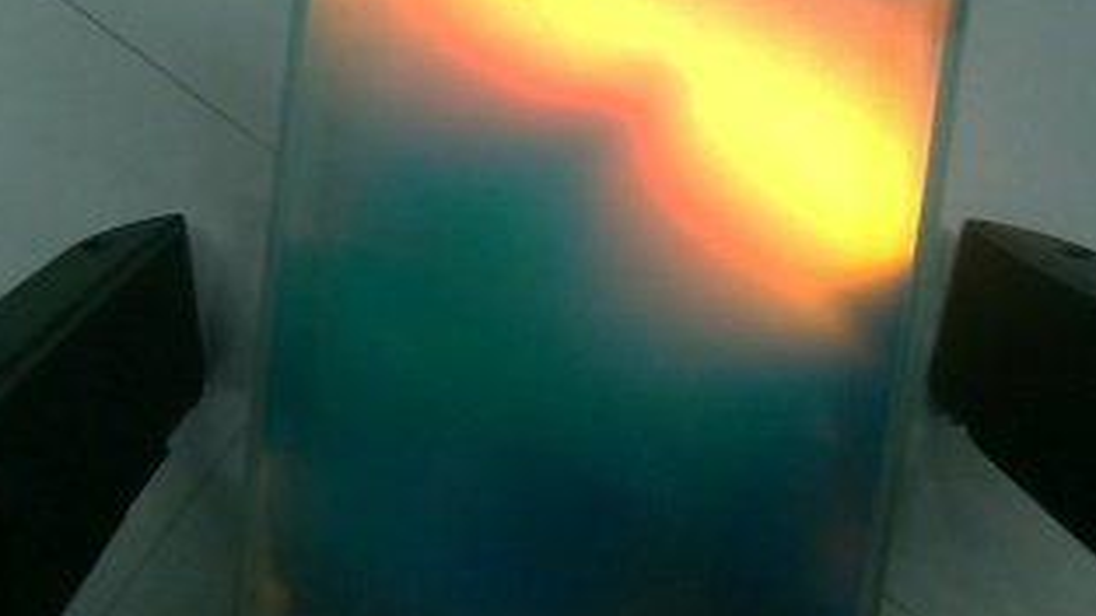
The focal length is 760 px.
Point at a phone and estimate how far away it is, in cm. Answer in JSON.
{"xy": [611, 222], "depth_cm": 9.2}
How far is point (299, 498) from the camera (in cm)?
8.9
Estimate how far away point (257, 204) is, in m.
0.095
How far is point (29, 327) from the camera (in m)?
0.062
